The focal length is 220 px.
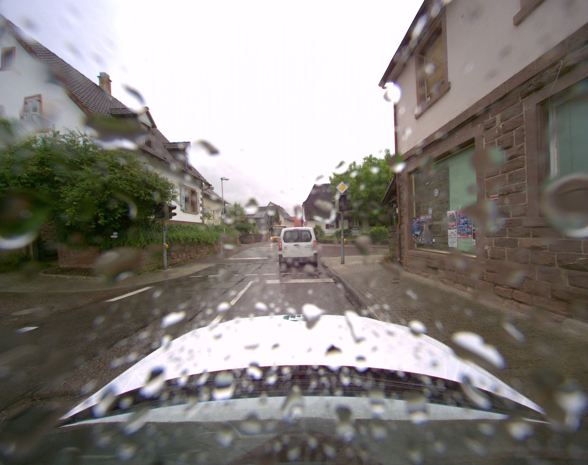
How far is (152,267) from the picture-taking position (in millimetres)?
9690

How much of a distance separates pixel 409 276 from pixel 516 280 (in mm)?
2791

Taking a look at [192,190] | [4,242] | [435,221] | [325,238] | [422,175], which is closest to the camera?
[435,221]

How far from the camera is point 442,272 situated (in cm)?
539

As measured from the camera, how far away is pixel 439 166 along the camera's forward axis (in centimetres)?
575

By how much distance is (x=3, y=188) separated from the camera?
671 centimetres

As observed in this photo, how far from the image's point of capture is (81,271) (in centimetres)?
844

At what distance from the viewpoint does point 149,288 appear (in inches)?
376

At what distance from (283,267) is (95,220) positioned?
6929mm

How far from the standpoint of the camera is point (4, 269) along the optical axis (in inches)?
317

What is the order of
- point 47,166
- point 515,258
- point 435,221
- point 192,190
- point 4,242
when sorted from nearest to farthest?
point 515,258
point 435,221
point 47,166
point 4,242
point 192,190

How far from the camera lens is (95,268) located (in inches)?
348

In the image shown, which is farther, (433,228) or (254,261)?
(254,261)

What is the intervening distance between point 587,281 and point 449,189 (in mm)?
3194

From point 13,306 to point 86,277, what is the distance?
11.8 ft

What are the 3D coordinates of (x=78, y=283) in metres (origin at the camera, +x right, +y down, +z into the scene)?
(-7.27, 1.71, 7.29)

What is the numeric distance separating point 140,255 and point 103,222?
1756 mm

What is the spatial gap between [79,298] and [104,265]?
57.1 inches

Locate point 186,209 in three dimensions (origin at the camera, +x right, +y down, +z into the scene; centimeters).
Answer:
(-899, -175, 1779)

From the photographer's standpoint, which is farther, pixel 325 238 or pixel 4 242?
pixel 325 238

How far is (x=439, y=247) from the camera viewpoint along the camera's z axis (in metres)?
5.95

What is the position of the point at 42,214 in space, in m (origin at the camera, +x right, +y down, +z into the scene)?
(-8.42, -0.55, 7.25)

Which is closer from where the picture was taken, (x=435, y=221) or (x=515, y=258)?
(x=515, y=258)
